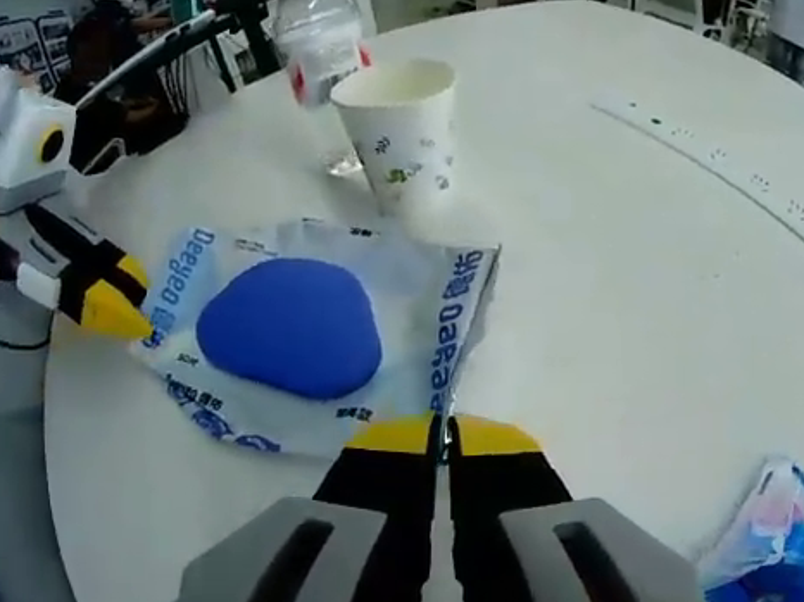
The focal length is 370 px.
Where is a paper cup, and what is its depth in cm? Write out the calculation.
Pixel: (420, 157)
Endpoints: (351, 138), (452, 138)
Apparent span = 452 - 351 = 101 px
True span: about 5.4 cm
Distance = focal length * true span / apparent span = 370 * 5.4 / 101 = 19.8 cm
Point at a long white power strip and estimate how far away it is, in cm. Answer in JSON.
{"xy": [711, 157], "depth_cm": 23.9}
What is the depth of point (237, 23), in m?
0.49
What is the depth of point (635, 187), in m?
0.22
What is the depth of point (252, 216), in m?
0.25
